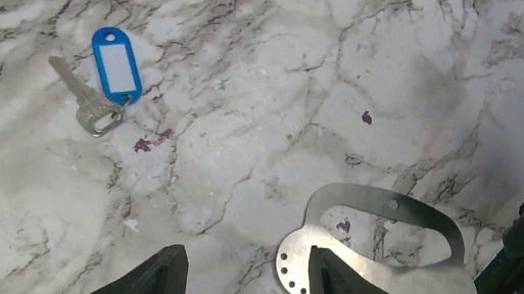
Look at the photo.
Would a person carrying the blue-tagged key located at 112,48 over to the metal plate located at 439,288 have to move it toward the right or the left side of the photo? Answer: right
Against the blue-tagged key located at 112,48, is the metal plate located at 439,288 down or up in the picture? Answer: down
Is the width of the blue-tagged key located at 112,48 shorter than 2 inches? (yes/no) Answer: yes
